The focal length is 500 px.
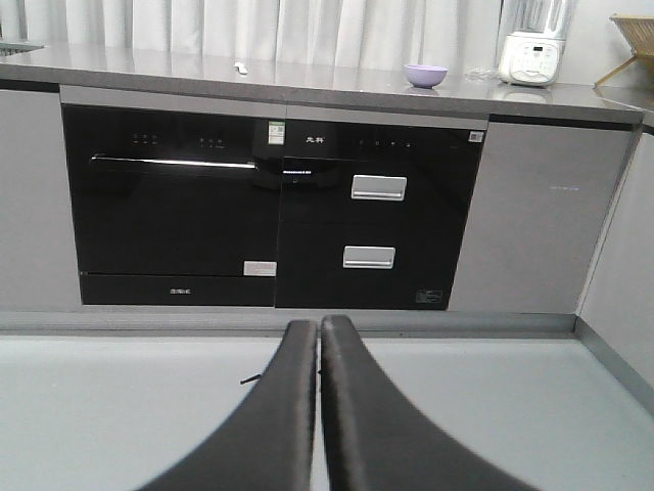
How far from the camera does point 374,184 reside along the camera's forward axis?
1.47 m

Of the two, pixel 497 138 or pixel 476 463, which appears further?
pixel 497 138

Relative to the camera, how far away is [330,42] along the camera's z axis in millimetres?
1945

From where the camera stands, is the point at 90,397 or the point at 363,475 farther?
the point at 90,397

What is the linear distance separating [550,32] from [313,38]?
835 mm

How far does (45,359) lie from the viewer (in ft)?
4.90

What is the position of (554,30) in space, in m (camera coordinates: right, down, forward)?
(0.829, -0.673, 1.773)

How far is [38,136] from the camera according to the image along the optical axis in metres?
1.35

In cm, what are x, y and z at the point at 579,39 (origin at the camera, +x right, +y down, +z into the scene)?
(104.7, -73.1, 202.3)

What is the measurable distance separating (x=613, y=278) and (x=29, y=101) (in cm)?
175.8

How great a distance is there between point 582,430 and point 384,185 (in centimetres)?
87.5

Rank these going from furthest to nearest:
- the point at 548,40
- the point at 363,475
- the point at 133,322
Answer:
1. the point at 548,40
2. the point at 133,322
3. the point at 363,475

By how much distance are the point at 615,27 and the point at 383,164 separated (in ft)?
4.15

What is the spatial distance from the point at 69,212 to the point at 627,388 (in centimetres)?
173.8

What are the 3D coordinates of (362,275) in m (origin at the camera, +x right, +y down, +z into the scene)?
(0.150, 0.163, 1.612)

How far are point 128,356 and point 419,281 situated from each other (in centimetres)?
92.6

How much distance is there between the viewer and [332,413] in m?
0.10

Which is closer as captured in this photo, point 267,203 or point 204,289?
point 267,203

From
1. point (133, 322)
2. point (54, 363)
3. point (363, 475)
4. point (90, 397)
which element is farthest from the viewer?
point (133, 322)

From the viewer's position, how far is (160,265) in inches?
60.66

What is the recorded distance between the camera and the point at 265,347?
1.66m

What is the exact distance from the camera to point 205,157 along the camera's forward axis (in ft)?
4.57

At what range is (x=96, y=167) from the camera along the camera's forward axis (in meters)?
1.39
